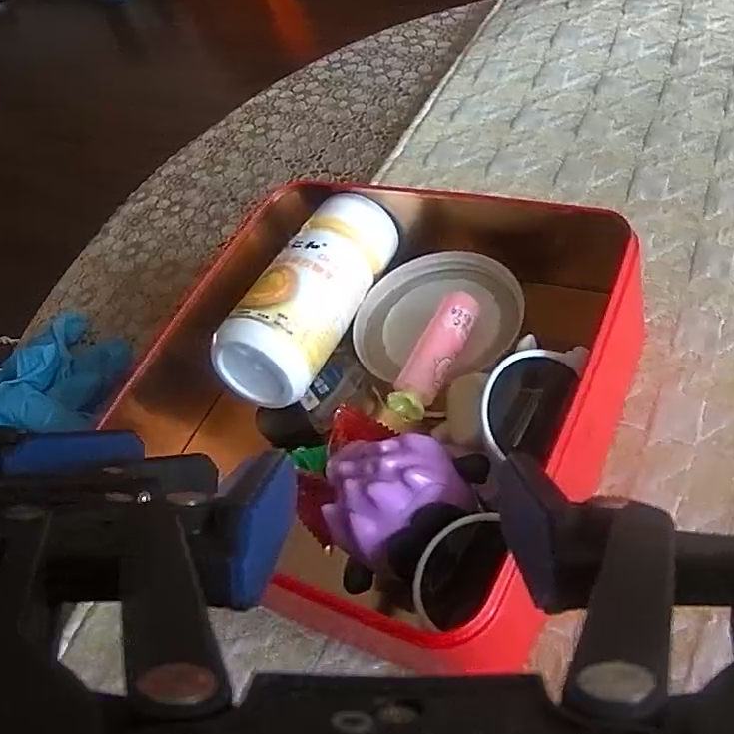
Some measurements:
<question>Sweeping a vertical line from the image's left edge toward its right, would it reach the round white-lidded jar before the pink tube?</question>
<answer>Yes.</answer>
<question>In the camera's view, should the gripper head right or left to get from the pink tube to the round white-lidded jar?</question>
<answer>Left.</answer>
